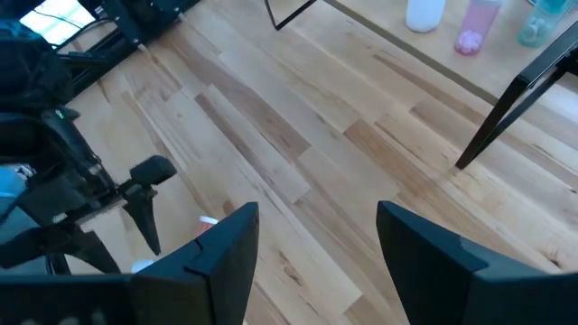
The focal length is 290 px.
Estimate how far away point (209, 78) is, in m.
0.54
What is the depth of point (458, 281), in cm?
6.2
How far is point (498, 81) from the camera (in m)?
0.26
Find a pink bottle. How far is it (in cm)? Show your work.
Position in the image: (474, 28)
Edge pixels: (463, 20), (488, 30)
Apparent span = √((488 − 463)² + (30 − 20)²) = 27 px
Actual span ≈ 2.3 cm
Distance from the camera = focal length × actual span / apparent span = 290 × 2.3 / 27 = 24.7 cm
